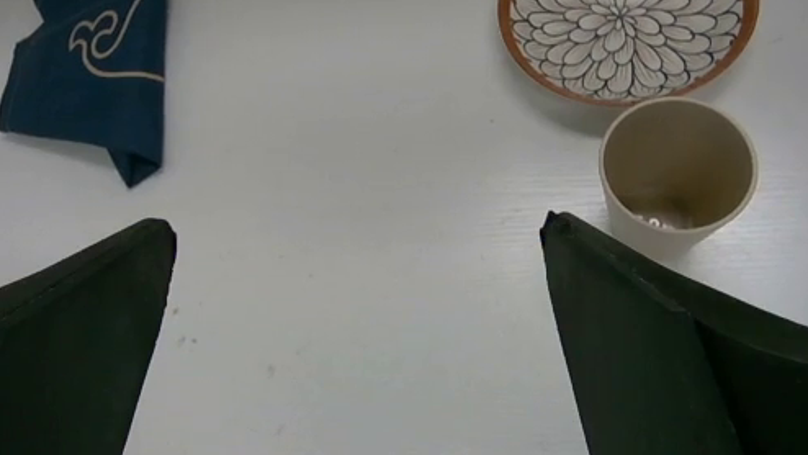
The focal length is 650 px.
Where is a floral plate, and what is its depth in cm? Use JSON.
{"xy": [628, 2], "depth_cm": 56.6}
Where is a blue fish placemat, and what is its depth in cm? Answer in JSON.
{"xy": [87, 76], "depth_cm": 66.6}
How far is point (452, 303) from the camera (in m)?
0.51
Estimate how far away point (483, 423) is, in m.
0.47
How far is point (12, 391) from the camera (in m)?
0.08
